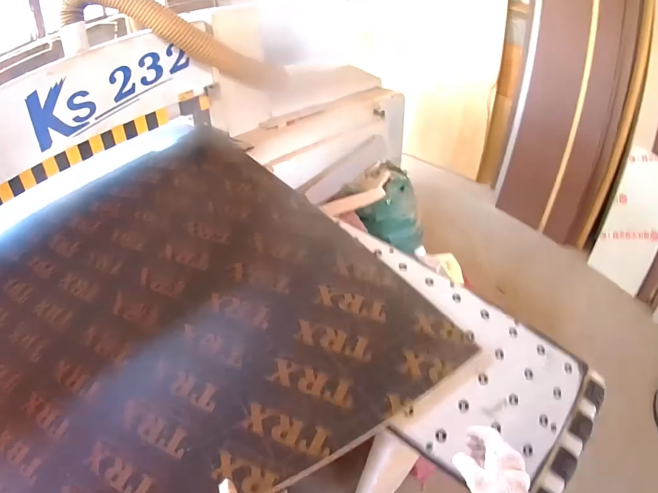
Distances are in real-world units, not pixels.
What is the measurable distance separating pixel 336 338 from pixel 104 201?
0.98 m

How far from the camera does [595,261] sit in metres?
2.42

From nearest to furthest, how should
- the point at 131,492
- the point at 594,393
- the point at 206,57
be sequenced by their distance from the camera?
the point at 131,492
the point at 594,393
the point at 206,57

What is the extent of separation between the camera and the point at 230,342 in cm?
74.3

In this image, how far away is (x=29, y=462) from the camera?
0.48 meters

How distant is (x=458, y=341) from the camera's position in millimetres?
742

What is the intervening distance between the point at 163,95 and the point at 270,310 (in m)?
1.06

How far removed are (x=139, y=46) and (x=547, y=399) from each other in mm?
1625

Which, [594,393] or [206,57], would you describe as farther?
[206,57]

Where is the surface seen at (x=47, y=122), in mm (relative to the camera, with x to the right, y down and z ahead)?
(-942, -456, 1029)

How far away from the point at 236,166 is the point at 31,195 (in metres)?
0.80

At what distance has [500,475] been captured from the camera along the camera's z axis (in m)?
0.41

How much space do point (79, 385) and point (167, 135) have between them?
1220 mm

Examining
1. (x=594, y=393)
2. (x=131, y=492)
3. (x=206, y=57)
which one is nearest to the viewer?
(x=131, y=492)

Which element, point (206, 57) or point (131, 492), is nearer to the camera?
point (131, 492)

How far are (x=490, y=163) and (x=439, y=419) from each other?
116.07 inches

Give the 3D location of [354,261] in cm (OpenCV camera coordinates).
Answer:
(6.0, 3.5, 92.2)

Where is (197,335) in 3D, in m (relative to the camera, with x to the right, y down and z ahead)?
(-0.269, 0.183, 0.755)

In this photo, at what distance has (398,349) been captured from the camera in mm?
724

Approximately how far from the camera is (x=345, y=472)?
1.25 metres

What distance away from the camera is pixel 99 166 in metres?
1.30

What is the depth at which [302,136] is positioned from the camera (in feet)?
5.73
